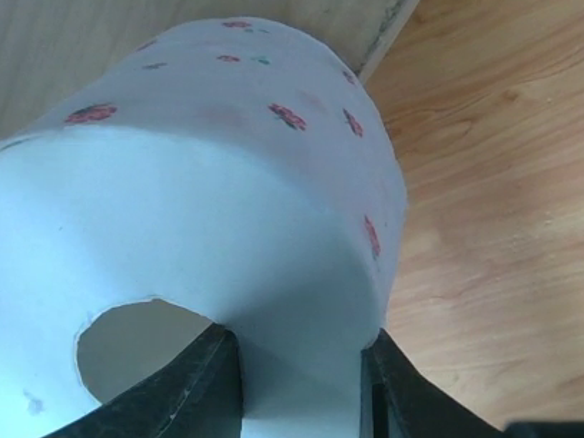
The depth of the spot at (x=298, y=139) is 5 inches.
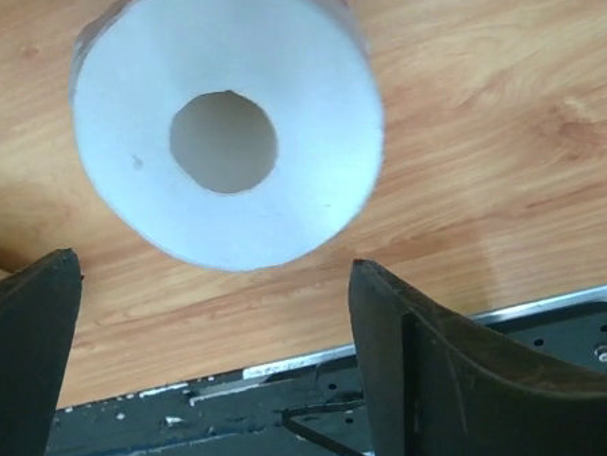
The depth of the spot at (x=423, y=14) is 11 inches.
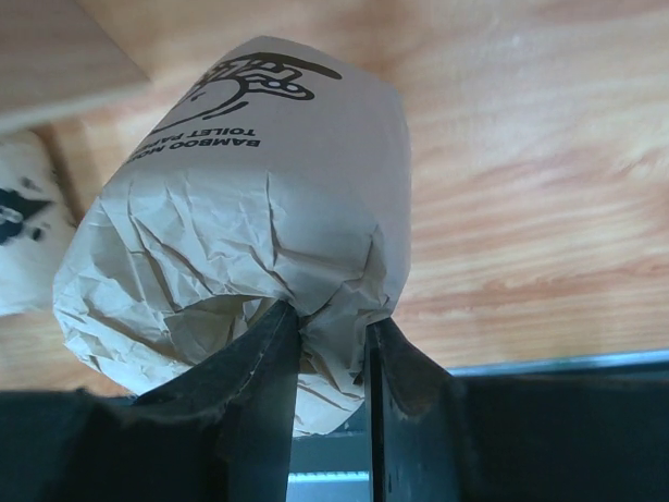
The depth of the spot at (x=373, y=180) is 5 inches.
